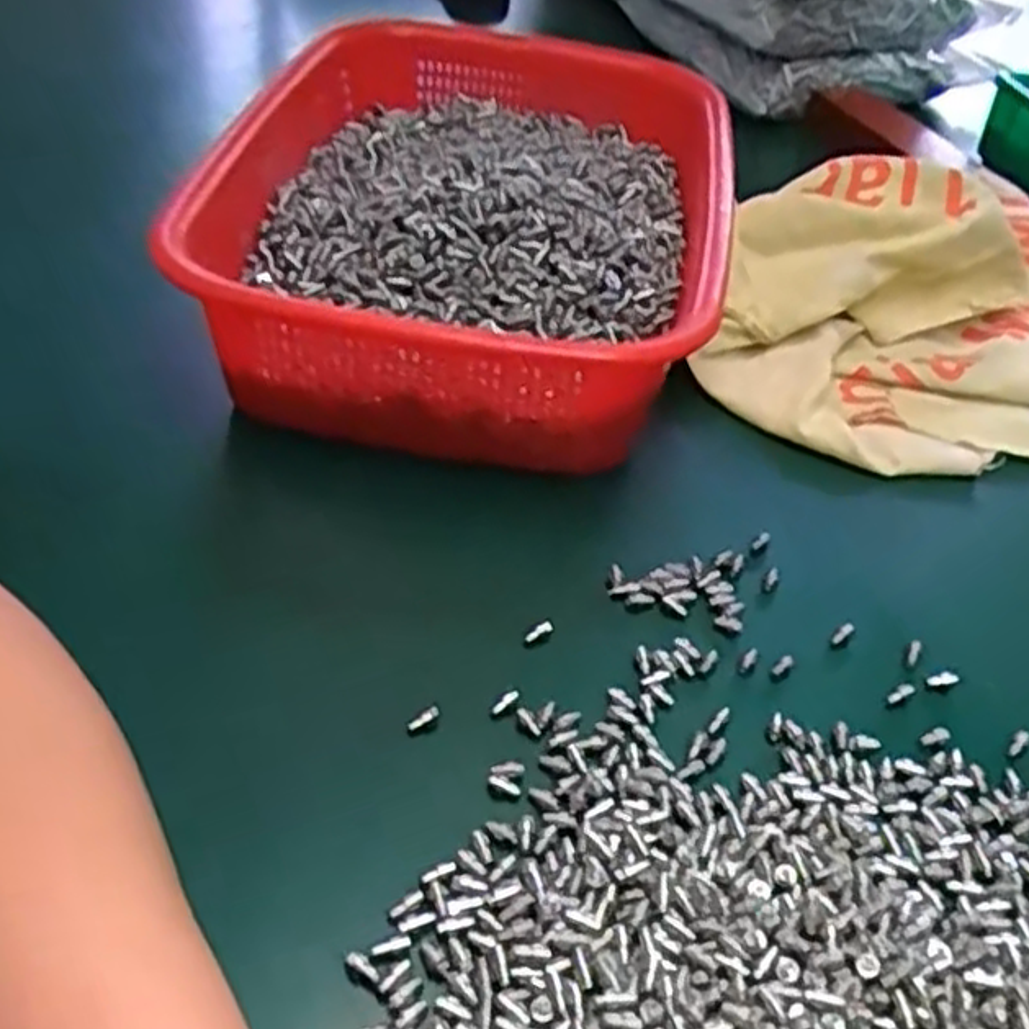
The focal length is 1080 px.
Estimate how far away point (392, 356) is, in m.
0.445
